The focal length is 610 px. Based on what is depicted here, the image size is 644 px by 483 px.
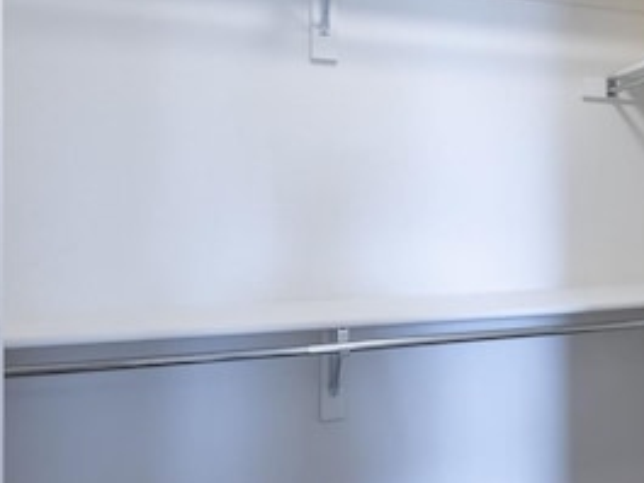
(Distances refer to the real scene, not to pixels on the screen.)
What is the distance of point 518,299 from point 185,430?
0.90 meters

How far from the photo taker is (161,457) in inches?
66.4

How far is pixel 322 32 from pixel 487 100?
0.49 metres

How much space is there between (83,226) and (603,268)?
1.42m

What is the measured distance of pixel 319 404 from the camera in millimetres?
1706

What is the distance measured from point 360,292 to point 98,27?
2.96ft

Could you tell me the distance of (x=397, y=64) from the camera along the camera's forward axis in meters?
1.68

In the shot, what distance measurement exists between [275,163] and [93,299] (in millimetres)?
530

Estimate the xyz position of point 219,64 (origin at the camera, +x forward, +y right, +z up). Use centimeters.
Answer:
(166, -23, 45)

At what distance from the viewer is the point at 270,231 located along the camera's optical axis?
169 cm

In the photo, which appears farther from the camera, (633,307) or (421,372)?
(421,372)

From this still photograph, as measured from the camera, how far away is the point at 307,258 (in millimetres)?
1698

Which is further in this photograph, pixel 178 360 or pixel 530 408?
pixel 530 408

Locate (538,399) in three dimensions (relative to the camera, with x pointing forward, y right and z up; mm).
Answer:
(1766, 657, -479)

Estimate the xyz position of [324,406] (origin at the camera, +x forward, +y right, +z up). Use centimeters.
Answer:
(170, 3, -44)

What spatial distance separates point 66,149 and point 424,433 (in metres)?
1.16

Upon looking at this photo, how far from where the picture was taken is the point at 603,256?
5.82 ft

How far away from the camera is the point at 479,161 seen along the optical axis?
1.72m

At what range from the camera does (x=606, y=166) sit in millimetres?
1755

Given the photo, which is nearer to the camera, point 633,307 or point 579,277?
point 633,307

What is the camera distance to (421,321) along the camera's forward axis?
1416 millimetres
